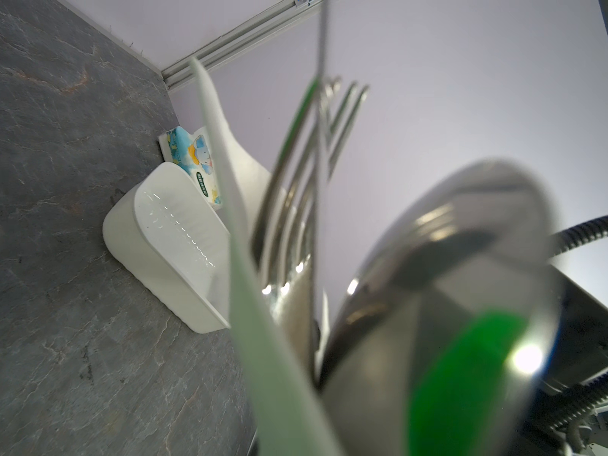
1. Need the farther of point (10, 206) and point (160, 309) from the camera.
Point (160, 309).
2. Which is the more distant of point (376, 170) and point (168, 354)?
Point (376, 170).
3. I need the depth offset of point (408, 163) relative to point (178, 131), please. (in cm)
Approximately 14.9 cm.
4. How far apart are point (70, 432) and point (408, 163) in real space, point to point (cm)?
Approximately 66.7 cm.
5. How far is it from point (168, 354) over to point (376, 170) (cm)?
Approximately 53.5 cm.
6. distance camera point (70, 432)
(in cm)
Approximately 21.8 cm.
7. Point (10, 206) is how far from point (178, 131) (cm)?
Approximately 27.4 cm.
